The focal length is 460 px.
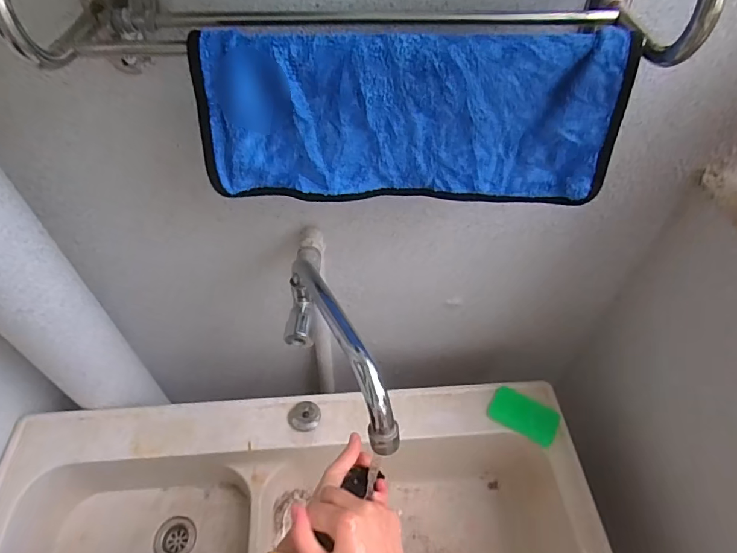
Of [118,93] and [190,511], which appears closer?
[118,93]

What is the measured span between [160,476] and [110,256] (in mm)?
412

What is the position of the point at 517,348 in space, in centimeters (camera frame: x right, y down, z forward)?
(28.0, 13.6, 87.3)

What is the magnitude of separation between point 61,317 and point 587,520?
29.30 inches

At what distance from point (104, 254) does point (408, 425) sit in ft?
1.699

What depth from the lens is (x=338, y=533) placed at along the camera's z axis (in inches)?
14.74

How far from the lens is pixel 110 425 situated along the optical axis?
713mm

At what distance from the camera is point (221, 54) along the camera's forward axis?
1.161 ft

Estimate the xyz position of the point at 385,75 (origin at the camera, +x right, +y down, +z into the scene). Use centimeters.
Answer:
(1.4, -15.9, 36.8)

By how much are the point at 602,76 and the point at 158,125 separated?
17.43 inches

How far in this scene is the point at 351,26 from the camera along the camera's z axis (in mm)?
440

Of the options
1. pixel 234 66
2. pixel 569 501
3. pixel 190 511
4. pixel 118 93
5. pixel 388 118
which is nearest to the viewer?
pixel 234 66

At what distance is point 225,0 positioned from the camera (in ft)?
1.352

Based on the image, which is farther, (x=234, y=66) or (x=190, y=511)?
(x=190, y=511)

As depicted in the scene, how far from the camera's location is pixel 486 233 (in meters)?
0.636

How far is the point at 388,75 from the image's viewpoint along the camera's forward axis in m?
0.368

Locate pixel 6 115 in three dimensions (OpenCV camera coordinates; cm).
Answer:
(-37.9, -16.8, 48.6)

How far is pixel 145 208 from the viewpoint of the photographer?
601 millimetres

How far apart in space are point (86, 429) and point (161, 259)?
0.952 feet

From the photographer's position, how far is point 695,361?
578 millimetres

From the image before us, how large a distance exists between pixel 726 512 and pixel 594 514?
0.534 ft

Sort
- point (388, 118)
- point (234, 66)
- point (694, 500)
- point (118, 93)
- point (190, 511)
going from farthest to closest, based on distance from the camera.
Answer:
point (190, 511), point (694, 500), point (118, 93), point (388, 118), point (234, 66)

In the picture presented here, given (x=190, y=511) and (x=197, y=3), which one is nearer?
(x=197, y=3)
